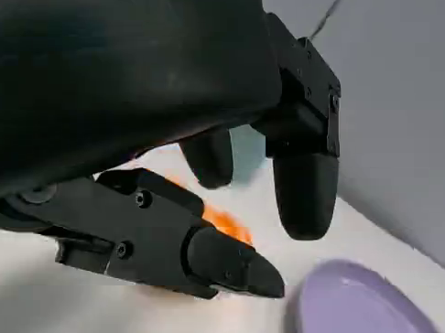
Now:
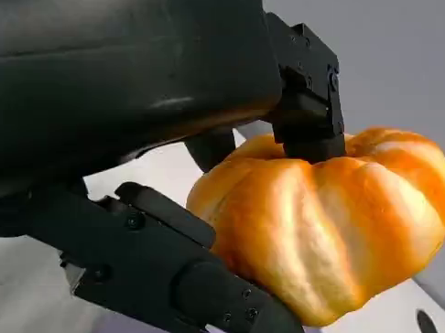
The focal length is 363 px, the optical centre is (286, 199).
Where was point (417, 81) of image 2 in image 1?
out of view
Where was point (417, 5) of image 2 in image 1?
out of view
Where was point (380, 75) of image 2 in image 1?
out of view
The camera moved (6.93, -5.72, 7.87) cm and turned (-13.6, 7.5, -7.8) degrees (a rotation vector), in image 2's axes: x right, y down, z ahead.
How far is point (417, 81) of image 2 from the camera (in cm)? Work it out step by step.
Match in image 1: out of view, so can't triangulate
Estimated depth: about 34.7 cm
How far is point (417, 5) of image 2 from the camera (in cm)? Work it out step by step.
Match in image 1: out of view, so can't triangulate
Estimated depth: about 31.0 cm
